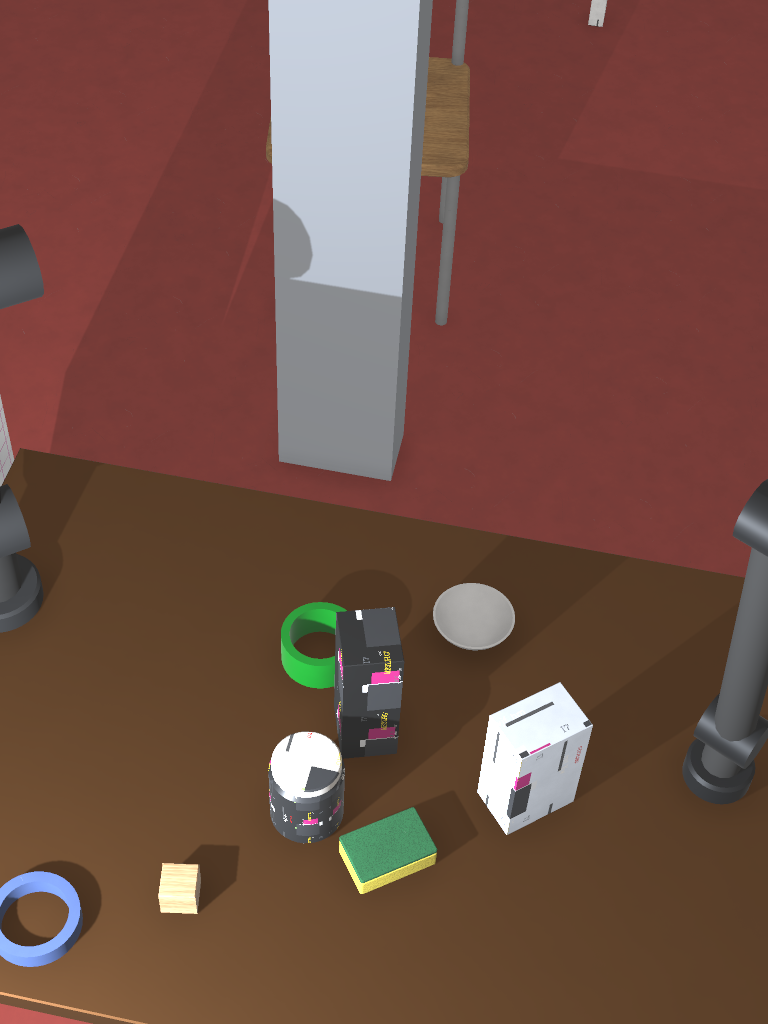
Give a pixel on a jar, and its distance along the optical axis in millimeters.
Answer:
(306, 787), 1677 millimeters

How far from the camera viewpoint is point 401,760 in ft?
6.029

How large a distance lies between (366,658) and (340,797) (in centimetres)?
16.4

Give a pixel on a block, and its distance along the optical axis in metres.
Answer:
(179, 888), 1.676 metres

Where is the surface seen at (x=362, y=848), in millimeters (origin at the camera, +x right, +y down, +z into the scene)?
(-24, 377, 1723)

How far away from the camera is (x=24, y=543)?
185.4cm

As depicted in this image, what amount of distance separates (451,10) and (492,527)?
6.540 feet

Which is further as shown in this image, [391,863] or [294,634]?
[294,634]

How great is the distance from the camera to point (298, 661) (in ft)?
6.133

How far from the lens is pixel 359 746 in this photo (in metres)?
1.819

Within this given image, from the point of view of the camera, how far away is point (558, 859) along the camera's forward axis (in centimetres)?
176.0

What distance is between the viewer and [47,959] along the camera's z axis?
5.410 feet

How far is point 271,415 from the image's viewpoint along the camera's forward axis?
3.435 meters

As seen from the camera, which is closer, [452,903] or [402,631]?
[452,903]

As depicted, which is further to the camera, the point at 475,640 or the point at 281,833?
the point at 475,640

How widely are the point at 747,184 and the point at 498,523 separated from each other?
1.389 meters

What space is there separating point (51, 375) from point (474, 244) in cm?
110.4

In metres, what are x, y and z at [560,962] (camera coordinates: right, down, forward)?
(0.193, 0.492, 1.679)

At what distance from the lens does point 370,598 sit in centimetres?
199.4
